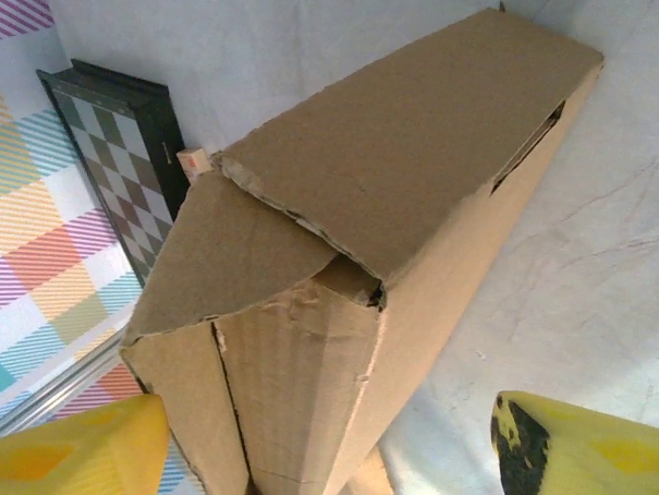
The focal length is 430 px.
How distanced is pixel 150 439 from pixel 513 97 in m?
0.141

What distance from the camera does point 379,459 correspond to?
1.763ft

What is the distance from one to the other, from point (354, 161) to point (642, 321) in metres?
0.212

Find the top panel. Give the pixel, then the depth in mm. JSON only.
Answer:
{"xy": [413, 154], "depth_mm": 113}

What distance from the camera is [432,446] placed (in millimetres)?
454

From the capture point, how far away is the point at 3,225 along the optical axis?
0.544m

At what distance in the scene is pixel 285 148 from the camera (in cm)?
10.9

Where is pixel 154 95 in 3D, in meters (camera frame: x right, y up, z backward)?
(-0.160, 0.138, -0.386)

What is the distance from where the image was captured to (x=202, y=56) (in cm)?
33.5

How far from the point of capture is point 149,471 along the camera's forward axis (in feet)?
0.276

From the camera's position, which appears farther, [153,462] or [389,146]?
[389,146]

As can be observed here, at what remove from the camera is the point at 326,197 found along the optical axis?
9.9 cm

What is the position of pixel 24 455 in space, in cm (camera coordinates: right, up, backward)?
(-5.1, -3.5, -6.9)

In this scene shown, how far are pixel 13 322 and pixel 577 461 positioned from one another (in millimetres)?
785

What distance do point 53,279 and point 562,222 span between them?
70.6 cm

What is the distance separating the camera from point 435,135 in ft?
0.394

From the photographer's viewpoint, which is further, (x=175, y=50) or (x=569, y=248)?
(x=175, y=50)
